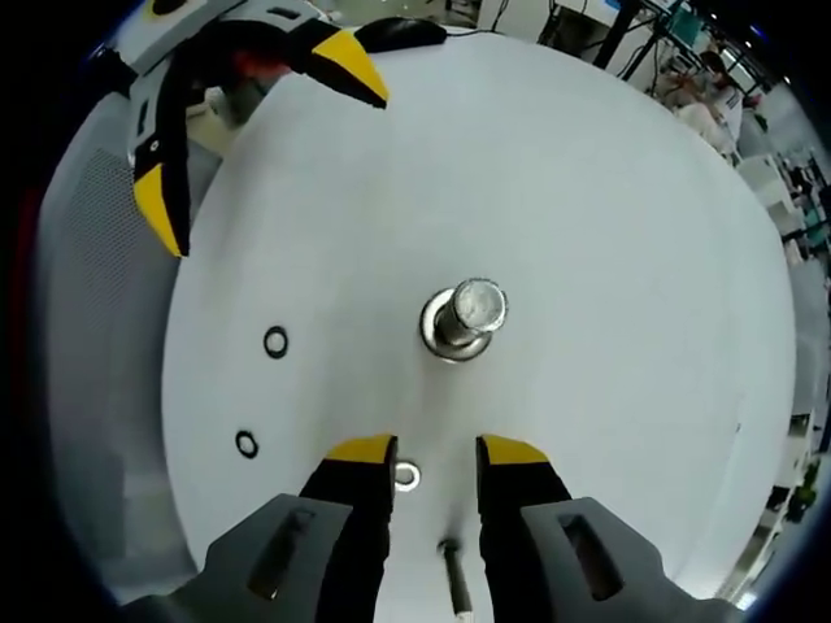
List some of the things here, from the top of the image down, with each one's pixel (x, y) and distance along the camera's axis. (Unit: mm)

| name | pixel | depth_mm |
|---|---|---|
| silver metal bolt | [491, 309] | 82 |
| silver metal washer | [410, 467] | 135 |

